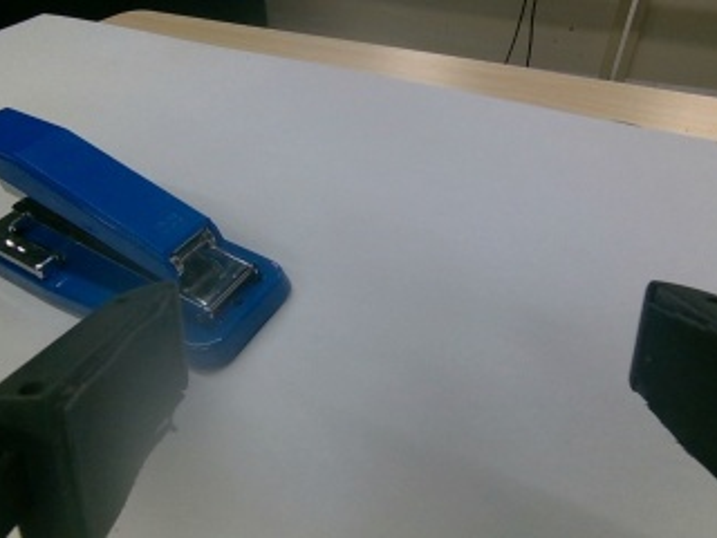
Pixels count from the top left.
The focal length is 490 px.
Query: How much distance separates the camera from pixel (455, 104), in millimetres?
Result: 293 mm
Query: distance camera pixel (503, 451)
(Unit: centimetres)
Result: 13.9 cm
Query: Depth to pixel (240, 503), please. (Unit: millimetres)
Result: 134 mm
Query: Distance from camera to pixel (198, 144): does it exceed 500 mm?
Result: no
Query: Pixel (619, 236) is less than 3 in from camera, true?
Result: no
